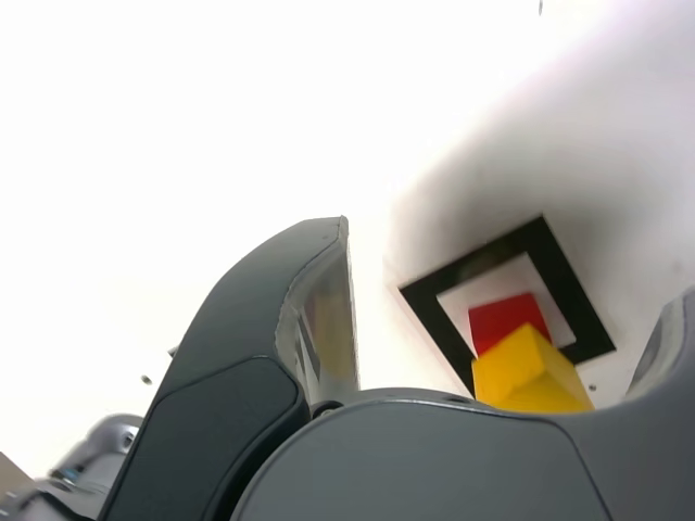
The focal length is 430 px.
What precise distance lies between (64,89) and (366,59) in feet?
0.62

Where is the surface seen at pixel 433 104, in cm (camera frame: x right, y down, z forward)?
(4.8, -8.4, 22.7)

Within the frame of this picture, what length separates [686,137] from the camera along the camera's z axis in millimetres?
211

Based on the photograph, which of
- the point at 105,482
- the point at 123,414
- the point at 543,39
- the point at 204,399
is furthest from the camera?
the point at 123,414

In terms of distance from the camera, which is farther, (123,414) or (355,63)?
(123,414)

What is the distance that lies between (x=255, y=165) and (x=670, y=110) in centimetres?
22.2

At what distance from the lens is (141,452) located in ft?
0.20

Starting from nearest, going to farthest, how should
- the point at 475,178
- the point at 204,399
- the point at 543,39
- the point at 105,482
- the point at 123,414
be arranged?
1. the point at 204,399
2. the point at 543,39
3. the point at 475,178
4. the point at 105,482
5. the point at 123,414

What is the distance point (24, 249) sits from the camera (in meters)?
0.32

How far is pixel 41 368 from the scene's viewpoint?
0.38 metres

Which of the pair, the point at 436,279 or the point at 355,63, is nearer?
the point at 355,63

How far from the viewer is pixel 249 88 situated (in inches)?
9.50

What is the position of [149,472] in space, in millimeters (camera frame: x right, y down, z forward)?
(-28, 30, 60)

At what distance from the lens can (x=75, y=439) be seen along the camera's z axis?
1.341ft

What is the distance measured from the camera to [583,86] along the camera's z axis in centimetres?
21.0

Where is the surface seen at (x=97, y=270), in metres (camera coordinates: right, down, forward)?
(-0.186, 0.007, 0.317)

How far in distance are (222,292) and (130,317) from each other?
0.922 ft

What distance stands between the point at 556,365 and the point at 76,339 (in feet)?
1.18

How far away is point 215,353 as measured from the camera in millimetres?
76

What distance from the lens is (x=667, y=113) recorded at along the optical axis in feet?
0.68

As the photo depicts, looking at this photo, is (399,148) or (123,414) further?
(123,414)

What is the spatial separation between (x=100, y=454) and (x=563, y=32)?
1.498 feet

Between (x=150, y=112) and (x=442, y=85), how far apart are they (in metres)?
0.17
